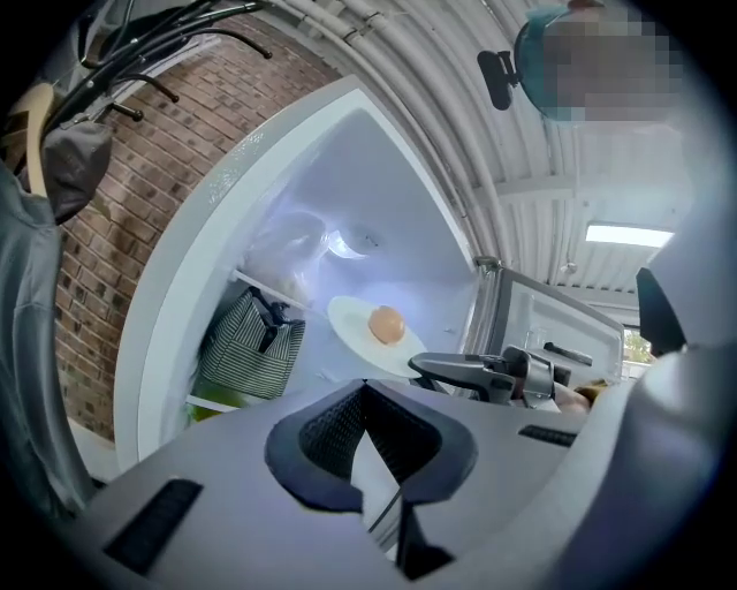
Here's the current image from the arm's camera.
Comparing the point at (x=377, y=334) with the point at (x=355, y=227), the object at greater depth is the point at (x=355, y=227).
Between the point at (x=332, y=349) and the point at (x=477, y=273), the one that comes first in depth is the point at (x=477, y=273).
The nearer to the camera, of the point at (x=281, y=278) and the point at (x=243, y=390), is the point at (x=243, y=390).
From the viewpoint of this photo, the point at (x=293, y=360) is thirty-two centimetres away.
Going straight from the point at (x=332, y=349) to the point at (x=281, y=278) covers thirty-four centimetres.
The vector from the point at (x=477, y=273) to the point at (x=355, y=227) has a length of thirty-one centimetres.
